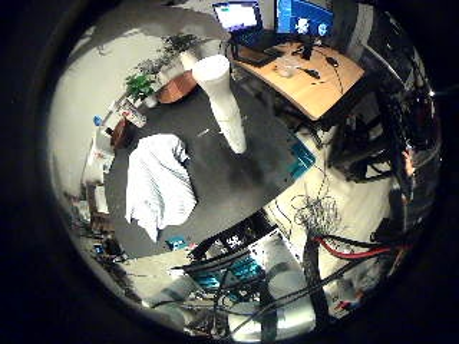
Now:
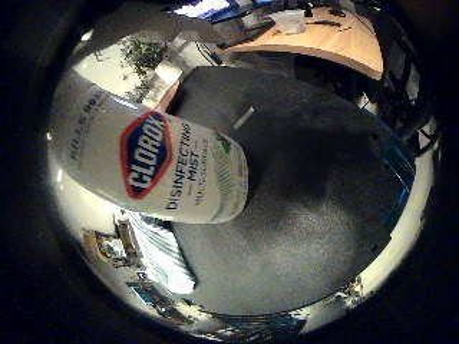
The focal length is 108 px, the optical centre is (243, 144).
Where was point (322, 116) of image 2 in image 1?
[271, 128]
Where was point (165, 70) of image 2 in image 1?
[188, 57]
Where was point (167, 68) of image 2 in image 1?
[190, 56]
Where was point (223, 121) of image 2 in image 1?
hidden
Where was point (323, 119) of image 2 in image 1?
[271, 129]
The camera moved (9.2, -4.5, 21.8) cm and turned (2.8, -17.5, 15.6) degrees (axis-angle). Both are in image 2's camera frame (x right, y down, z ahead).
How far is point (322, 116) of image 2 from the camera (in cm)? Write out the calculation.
In image 1: (271, 128)
Lens distortion: too large to triangulate
Depth ≈ 11.1 cm
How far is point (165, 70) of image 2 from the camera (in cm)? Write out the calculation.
In image 1: (188, 57)
Lens distortion: too large to triangulate
Depth ≈ 37.3 cm
